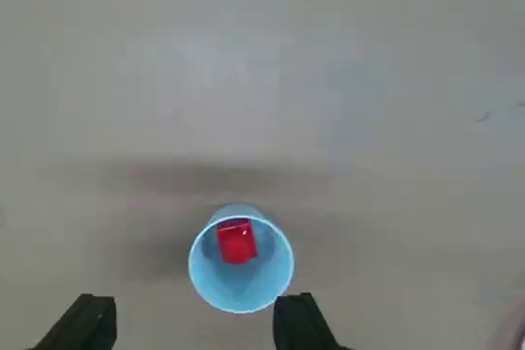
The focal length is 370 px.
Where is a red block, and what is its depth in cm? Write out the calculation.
Location: (236, 238)
Edges: (220, 245), (253, 238)
Apparent size = sqrt((253 - 220)^2 + (245 - 238)^2) = 34 px
Actual size: about 2.8 cm
Distance from the camera = focal length * actual size / apparent size = 370 * 2.8 / 34 = 30.5 cm
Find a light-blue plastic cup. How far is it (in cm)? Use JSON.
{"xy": [239, 289], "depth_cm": 30.4}
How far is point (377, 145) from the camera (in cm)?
33.9
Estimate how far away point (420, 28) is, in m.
0.321
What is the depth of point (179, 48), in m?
0.323
